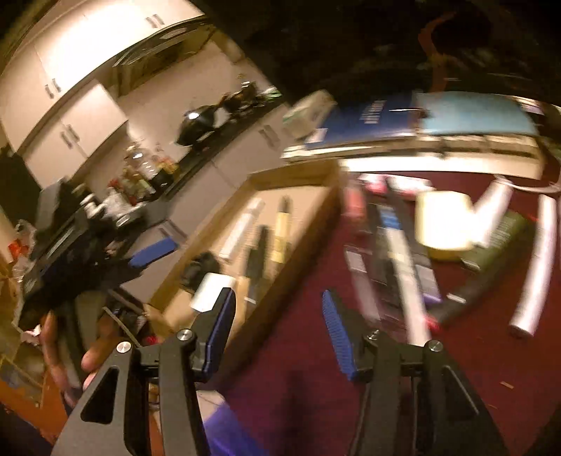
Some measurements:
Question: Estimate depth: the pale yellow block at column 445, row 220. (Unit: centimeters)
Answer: 14.1 cm

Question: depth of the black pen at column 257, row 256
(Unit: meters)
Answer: 0.256 m

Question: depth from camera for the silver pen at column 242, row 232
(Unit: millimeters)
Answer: 332 mm

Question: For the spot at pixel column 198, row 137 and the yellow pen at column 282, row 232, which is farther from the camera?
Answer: The spot at pixel column 198, row 137

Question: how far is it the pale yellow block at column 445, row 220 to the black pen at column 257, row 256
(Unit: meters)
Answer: 0.204 m

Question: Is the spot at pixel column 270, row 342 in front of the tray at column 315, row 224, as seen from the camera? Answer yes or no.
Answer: Yes

